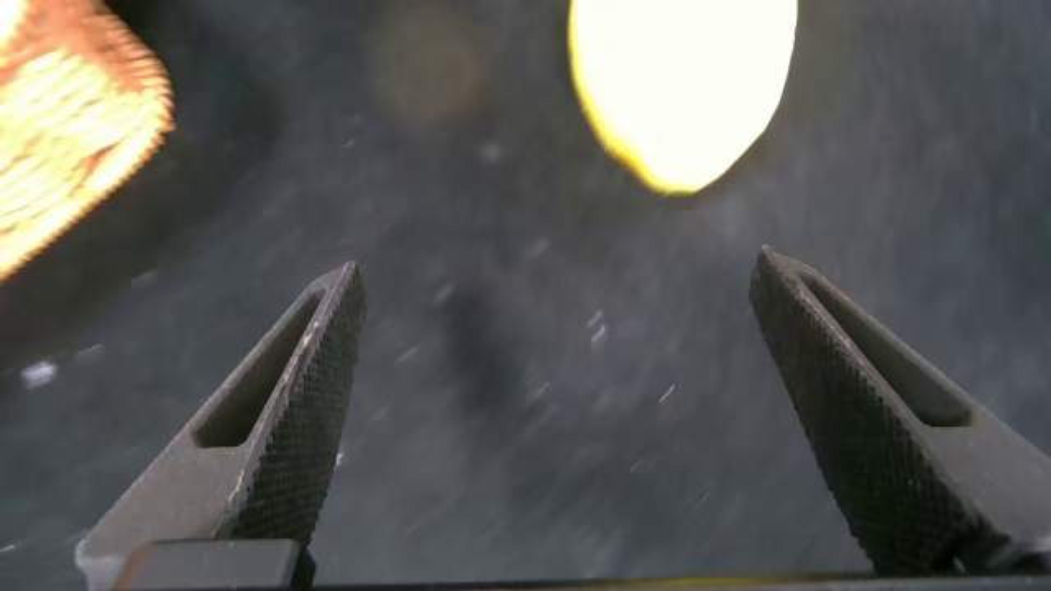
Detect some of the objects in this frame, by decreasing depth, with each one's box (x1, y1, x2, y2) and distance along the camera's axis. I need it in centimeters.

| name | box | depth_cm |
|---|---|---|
| yellow oval object | [568, 0, 796, 194] | 15.6 |
| orange woven basket | [0, 0, 172, 281] | 13.5 |

